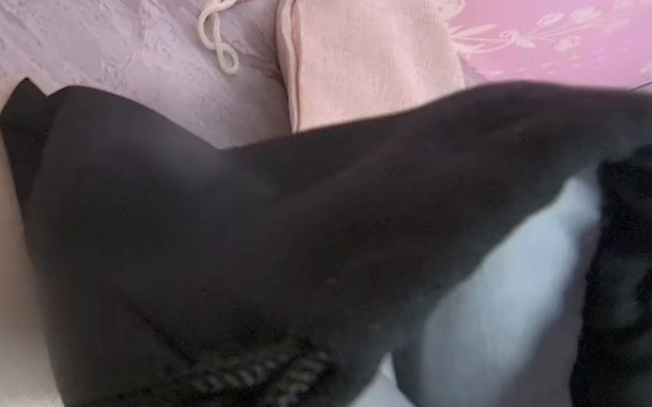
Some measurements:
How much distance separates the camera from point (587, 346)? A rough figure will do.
Somewhere near 15 cm.
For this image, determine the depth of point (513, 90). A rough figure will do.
Close to 14 cm.
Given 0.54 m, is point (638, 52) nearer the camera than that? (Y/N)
N.
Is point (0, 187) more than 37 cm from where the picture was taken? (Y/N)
N.
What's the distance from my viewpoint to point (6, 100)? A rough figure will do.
23 cm from the camera.
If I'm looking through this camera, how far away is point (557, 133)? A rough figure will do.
It's 12 cm away.
